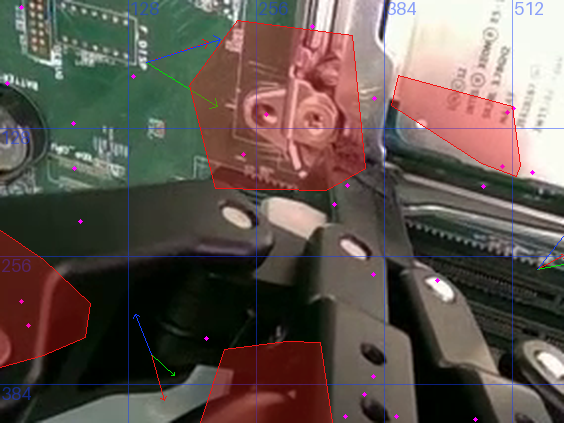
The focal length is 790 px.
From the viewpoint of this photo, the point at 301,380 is 94 mm away.
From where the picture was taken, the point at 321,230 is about 123 mm away.
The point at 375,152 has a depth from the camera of 151 mm.
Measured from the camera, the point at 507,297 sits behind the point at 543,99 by 30 mm.
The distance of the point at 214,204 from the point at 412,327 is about 35 mm.
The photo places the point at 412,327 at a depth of 116 mm.
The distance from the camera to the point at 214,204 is 116 mm.
